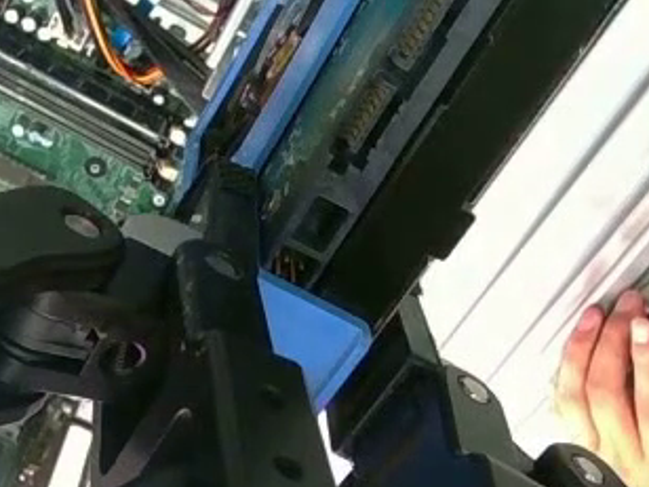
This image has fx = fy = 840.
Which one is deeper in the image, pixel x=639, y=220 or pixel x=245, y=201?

pixel x=639, y=220

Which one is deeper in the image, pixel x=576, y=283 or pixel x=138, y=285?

pixel x=576, y=283

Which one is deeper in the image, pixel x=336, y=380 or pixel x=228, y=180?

pixel x=228, y=180

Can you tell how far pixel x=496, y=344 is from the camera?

53.5 cm

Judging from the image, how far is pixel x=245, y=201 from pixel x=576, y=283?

41.1 cm

